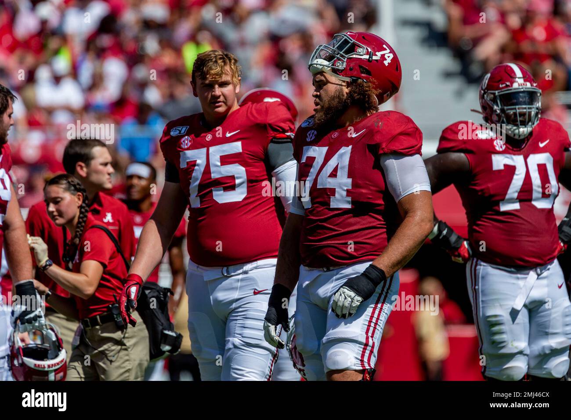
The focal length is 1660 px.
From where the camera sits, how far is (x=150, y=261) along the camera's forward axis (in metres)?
8.62

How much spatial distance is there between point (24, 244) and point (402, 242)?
2.46 m

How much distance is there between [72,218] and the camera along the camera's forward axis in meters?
10.3

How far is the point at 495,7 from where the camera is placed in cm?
2262

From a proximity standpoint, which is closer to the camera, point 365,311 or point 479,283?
point 365,311

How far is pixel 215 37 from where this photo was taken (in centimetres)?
2402

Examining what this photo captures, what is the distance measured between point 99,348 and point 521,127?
9.60 ft

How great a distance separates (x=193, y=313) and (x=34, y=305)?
926 mm

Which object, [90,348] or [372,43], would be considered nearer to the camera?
[372,43]

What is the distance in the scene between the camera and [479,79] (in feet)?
74.5

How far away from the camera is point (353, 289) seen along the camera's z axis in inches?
257

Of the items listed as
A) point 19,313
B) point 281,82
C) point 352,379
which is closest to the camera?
point 352,379

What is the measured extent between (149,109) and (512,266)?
41.7ft

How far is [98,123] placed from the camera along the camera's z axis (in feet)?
68.2

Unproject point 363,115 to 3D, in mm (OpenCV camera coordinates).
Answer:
(340, -413, 7242)

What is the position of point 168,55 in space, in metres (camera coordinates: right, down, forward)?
(-1.68, -2.22, 23.86)

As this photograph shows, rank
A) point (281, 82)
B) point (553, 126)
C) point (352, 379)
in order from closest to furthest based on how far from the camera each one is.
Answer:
1. point (352, 379)
2. point (553, 126)
3. point (281, 82)

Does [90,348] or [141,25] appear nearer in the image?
[90,348]

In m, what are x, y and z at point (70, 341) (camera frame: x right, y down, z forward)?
(-1.54, 0.94, 11.91)

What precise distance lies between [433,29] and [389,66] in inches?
665

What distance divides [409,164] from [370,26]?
1553 centimetres

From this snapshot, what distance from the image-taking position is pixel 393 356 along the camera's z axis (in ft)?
53.1

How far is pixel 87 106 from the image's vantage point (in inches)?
921
